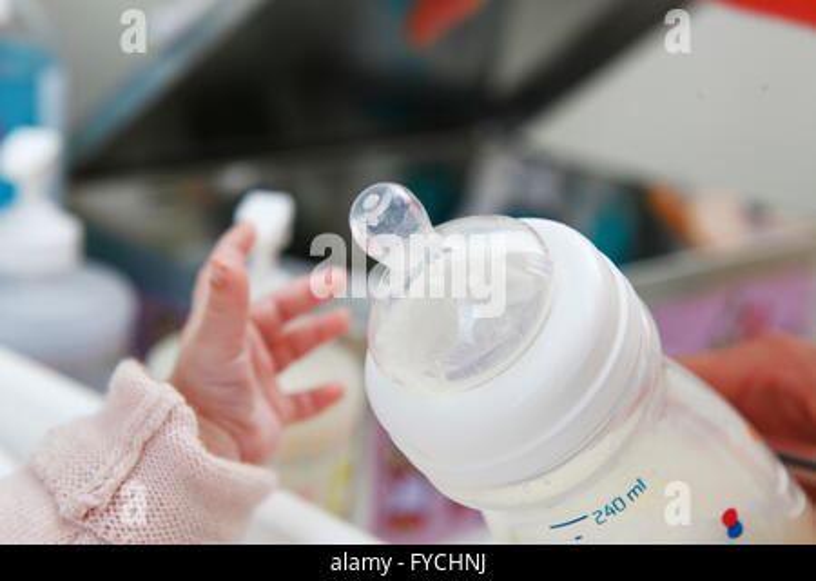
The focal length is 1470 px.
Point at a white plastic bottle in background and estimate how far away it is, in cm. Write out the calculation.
Location: (329, 431)
Opposite edges: (245, 198), (340, 514)
Apparent size = √((340 − 245)² + (514 − 198)²) = 330 px
Physical size ≈ 12.3 cm
Distance = focal length × physical size / apparent size = 1470 × 12.3 / 330 = 54.8 cm
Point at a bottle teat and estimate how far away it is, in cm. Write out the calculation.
Location: (448, 291)
Opposite edges: (358, 196), (514, 360)
Apparent size = √((514 − 358)² + (360 − 196)²) = 226 px
Physical size ≈ 5.1 cm
Distance = focal length × physical size / apparent size = 1470 × 5.1 / 226 = 33.2 cm
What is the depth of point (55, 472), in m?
0.380
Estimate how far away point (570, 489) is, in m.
0.337
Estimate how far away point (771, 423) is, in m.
0.422
